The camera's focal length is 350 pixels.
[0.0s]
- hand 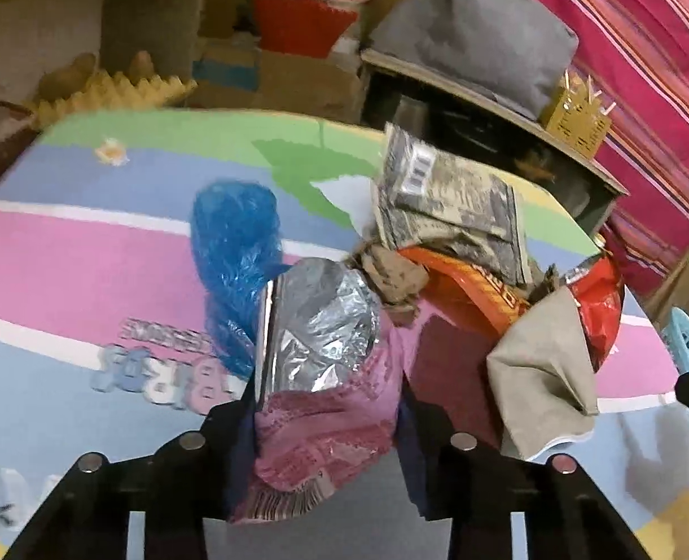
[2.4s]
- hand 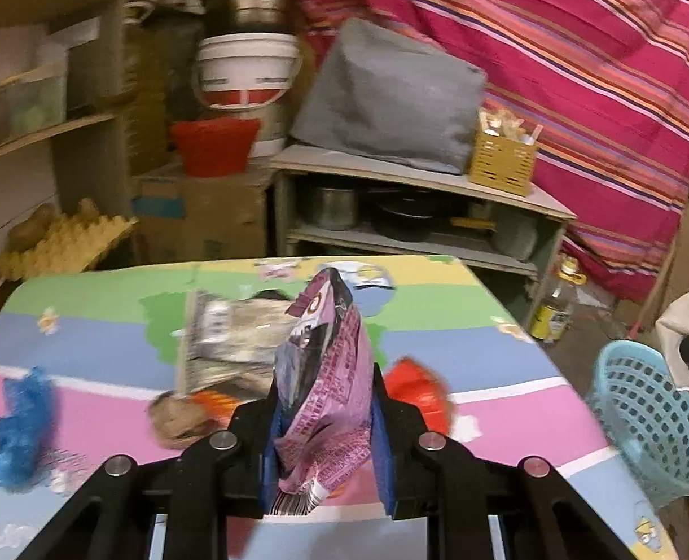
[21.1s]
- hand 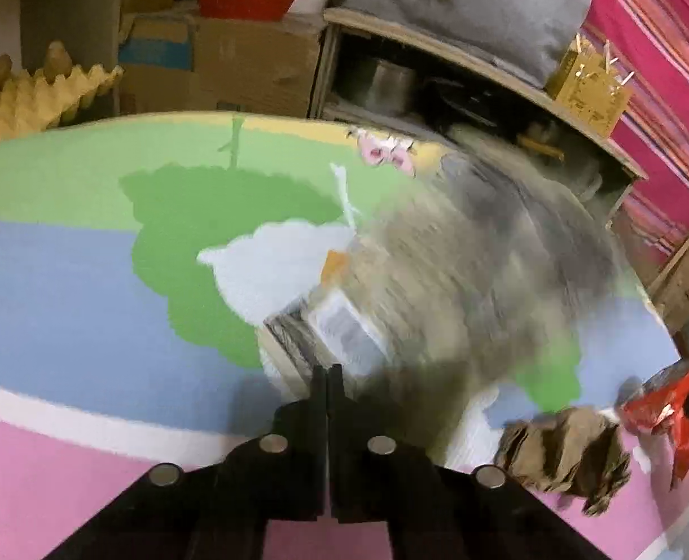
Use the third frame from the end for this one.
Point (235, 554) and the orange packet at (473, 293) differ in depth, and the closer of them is point (235, 554).
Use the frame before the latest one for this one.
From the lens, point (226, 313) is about 29.4 cm away.
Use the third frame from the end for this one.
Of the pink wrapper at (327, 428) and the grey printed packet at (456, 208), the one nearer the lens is the pink wrapper.
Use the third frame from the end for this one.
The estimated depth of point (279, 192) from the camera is 26.7 cm.
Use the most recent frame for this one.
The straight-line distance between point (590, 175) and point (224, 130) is 83.6 cm.
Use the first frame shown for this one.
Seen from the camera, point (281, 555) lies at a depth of 9.9 cm.
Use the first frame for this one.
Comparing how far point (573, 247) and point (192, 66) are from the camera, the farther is point (192, 66).
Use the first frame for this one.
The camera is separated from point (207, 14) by 57.7 cm.
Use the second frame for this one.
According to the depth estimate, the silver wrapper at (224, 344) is 28.6 cm from the camera.
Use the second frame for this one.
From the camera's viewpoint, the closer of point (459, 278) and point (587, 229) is point (459, 278).
